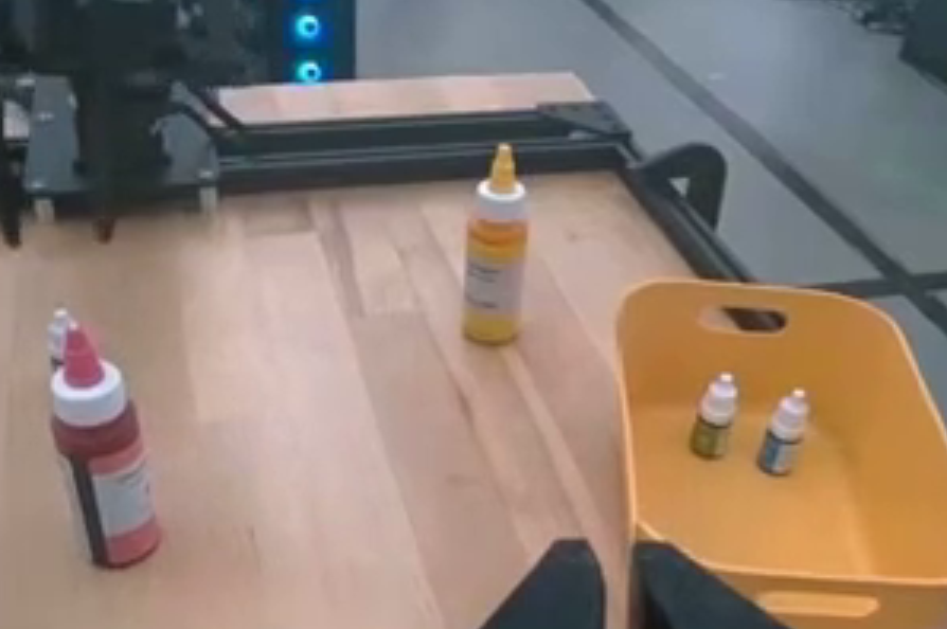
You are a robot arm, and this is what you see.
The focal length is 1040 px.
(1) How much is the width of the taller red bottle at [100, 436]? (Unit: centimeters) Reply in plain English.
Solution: The breadth of the taller red bottle at [100, 436] is about 3.3 centimeters.
